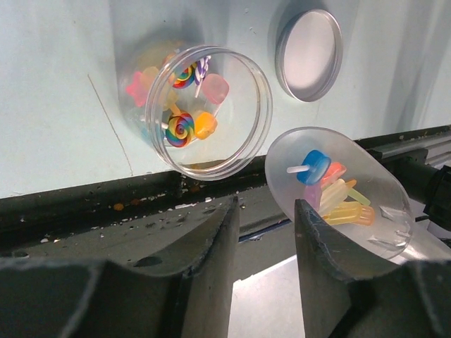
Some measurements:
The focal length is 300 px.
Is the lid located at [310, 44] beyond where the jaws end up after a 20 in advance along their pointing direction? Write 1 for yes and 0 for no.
0
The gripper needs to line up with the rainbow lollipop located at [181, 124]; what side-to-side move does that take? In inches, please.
Should be 2.4 in left.
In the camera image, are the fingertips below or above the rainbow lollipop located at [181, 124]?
The fingertips appear below the rainbow lollipop located at [181, 124] in the camera image.
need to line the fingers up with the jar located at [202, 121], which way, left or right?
That's left.
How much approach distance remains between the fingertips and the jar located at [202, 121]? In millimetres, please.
98 mm or so.
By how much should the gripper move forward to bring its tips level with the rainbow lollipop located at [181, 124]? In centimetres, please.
Around 8.5 cm to go.
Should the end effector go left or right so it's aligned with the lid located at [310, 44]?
right
